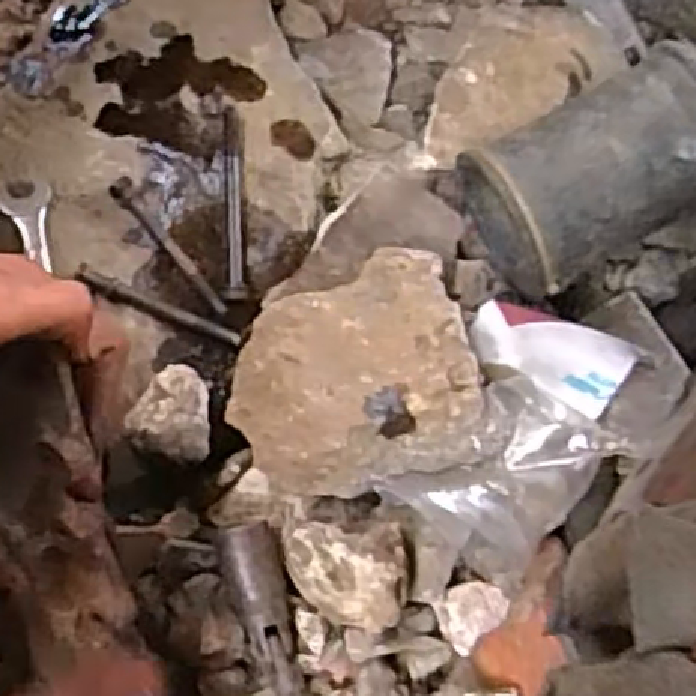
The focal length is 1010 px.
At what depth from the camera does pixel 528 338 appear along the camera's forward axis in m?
0.491

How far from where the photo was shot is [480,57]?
1.761ft

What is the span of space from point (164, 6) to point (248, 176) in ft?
0.354

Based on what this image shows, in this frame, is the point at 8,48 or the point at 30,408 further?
the point at 8,48

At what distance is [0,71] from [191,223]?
14.0cm

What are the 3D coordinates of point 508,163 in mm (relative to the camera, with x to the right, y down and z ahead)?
(72, -84, 467)

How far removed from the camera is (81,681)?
1.221 ft

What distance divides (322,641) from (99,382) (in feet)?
0.607

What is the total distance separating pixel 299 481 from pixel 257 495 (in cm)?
3.2

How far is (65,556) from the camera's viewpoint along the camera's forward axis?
0.391 meters

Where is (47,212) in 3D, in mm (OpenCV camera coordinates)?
(-152, -68, 500)

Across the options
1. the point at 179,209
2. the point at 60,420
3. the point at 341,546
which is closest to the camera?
the point at 60,420

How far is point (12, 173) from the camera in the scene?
1.667 ft

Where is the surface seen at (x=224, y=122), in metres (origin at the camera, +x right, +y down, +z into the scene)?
(-0.063, -0.115, 0.515)

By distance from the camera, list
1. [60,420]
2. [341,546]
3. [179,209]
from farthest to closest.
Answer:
[179,209]
[341,546]
[60,420]

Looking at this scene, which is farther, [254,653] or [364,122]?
[364,122]

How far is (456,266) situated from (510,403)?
3.16 inches

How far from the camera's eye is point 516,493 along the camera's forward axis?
466 millimetres

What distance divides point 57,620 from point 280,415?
5.40 inches

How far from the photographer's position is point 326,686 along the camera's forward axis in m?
0.479

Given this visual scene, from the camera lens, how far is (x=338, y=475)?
0.466 meters

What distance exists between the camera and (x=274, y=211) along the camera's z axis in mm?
512

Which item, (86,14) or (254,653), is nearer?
(254,653)
